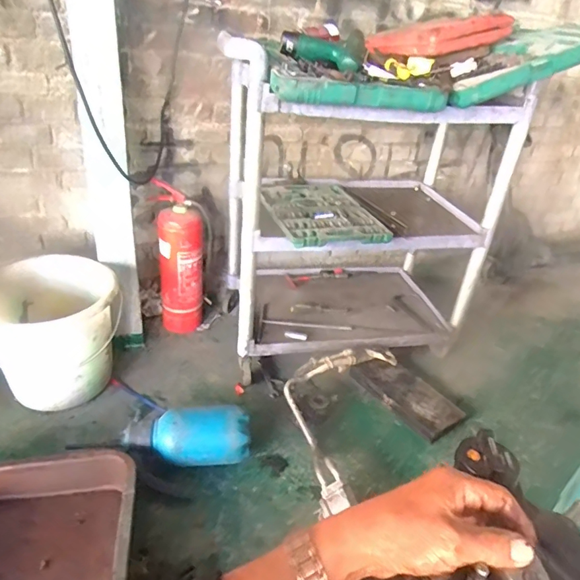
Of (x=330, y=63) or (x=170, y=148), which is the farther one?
(x=170, y=148)

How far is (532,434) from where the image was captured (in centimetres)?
127.3

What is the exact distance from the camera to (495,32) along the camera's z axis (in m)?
1.066

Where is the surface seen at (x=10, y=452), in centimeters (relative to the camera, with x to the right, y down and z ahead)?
(-68.5, 39.7, 114.6)

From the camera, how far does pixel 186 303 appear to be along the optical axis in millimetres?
1462

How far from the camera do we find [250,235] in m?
1.164

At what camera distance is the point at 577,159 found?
1909 mm

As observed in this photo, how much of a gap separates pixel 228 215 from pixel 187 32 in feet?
1.701

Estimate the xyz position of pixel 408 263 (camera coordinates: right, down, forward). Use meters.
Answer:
(0.435, -0.098, 1.718)

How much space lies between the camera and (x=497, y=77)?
3.128ft

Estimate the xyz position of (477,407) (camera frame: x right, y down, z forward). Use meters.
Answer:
(0.533, 0.333, 1.327)

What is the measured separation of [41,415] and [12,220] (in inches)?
21.57

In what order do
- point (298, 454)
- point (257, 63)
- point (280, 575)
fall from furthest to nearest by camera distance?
point (298, 454) > point (257, 63) > point (280, 575)

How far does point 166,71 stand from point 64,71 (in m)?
0.257

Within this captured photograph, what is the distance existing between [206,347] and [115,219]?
1.532ft

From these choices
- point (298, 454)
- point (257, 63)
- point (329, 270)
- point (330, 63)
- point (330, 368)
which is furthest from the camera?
point (329, 270)

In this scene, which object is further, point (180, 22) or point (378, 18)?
point (378, 18)

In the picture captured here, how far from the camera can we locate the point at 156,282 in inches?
61.20

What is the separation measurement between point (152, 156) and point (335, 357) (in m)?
0.794

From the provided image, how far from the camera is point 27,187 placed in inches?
51.27

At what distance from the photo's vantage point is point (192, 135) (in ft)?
4.592

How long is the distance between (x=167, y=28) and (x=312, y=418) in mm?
1072

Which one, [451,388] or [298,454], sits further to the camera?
[451,388]
